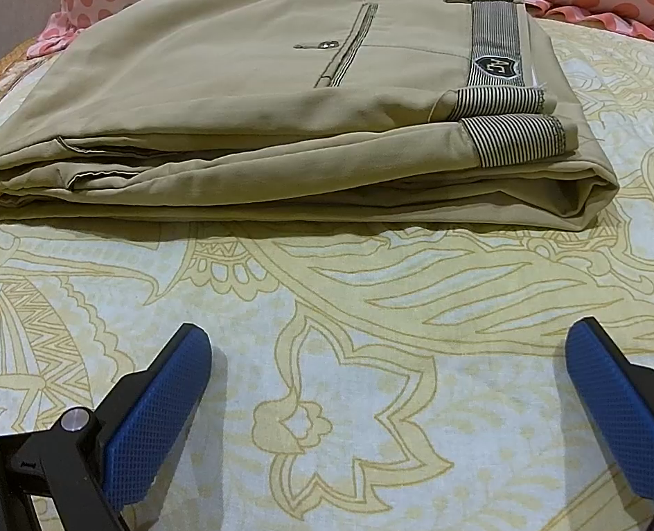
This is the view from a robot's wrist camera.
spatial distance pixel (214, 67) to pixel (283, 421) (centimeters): 19
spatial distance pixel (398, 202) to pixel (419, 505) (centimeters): 10
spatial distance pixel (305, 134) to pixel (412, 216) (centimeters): 5
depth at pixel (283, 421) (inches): 4
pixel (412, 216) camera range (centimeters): 14
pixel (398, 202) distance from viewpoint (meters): 0.15
